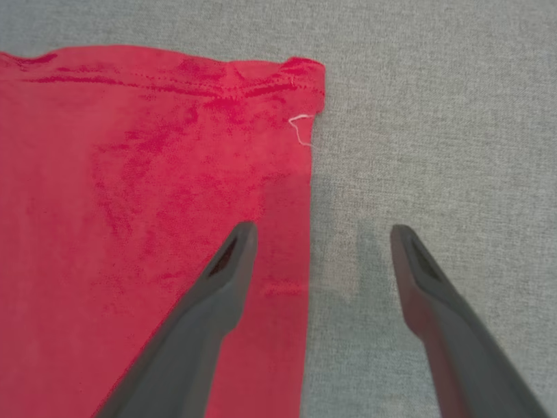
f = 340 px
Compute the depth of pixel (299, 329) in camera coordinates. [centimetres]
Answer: 16 cm.
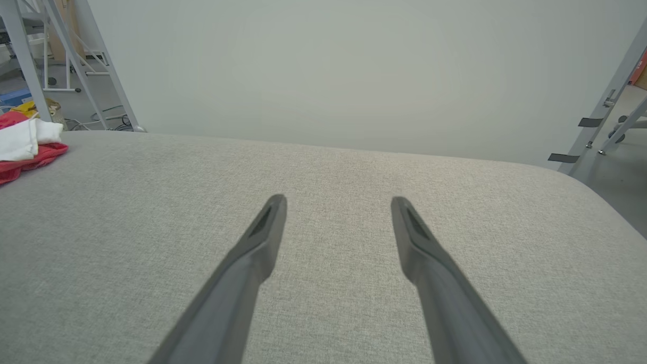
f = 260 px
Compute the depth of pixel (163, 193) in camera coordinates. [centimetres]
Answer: 33 cm.
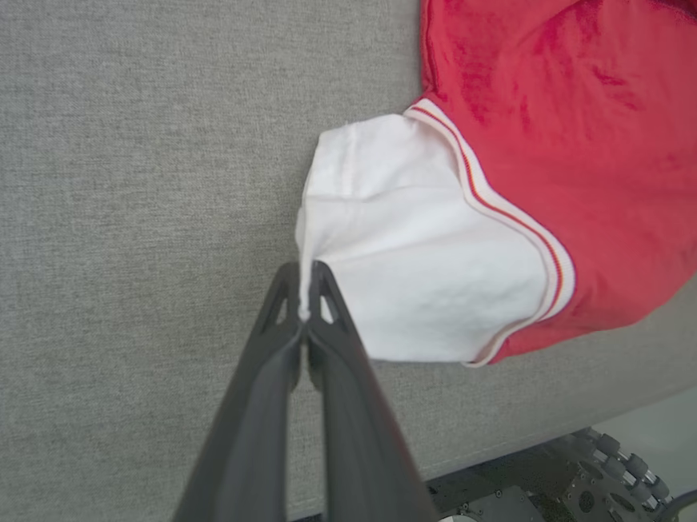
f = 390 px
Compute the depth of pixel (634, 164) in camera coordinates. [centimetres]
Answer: 27 cm.
